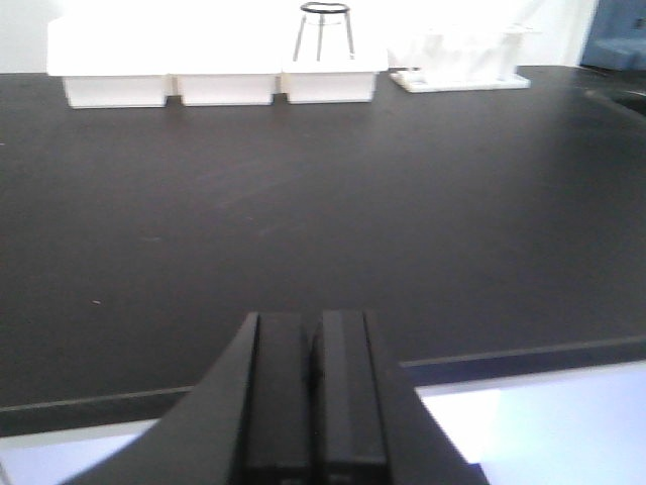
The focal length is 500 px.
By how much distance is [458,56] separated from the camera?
0.84 meters

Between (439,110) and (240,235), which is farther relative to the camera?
(439,110)

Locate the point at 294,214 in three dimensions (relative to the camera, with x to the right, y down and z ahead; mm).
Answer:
(-14, -5, 471)

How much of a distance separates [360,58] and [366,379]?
0.80 metres

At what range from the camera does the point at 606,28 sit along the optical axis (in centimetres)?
97.5

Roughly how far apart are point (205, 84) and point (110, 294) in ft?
1.46

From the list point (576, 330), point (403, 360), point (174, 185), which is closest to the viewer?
point (403, 360)

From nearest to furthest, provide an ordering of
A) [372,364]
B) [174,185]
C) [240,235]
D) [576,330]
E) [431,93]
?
[372,364] < [576,330] < [240,235] < [174,185] < [431,93]

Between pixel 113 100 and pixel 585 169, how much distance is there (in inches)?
24.61

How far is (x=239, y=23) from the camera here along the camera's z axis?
72.5 centimetres

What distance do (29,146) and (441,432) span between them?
0.64m

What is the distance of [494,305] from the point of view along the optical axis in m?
0.36

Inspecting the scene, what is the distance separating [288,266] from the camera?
399 millimetres

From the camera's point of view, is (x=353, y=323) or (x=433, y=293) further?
(x=433, y=293)

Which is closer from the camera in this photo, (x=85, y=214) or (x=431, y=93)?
(x=85, y=214)

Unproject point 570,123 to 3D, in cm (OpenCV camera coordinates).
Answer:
(36.8, -13.6, 70.5)

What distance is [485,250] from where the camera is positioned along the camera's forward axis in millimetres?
423

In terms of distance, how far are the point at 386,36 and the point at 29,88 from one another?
61.7 cm

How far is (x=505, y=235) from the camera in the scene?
0.44 m

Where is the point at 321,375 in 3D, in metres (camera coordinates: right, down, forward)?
(0.002, 0.028, 0.091)

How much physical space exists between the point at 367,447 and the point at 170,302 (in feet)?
1.00

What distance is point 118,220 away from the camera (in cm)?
45.3

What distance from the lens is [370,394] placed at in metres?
0.09
